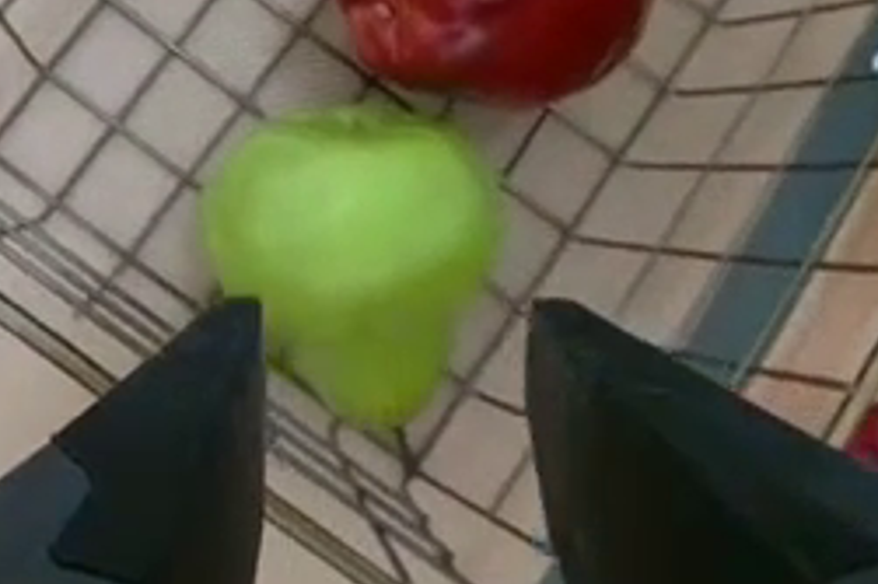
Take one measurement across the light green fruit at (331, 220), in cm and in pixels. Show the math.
Real size ≈ 7.1 cm
Edge pixels: (239, 144), (460, 326)
Size in pixels = √((460 - 239)² + (326 - 144)²) = 286 px
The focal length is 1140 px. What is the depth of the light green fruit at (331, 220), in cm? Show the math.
Distance = focal length × real size / size in pixels = 1140 × 7.1 / 286 = 28.3 cm
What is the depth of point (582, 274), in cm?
34.2
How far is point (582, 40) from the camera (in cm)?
28.1
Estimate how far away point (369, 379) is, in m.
0.28
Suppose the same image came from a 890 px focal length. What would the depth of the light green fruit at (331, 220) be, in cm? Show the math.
Distance = focal length × real size / size in pixels = 890 × 7.1 / 286 = 22.1 cm
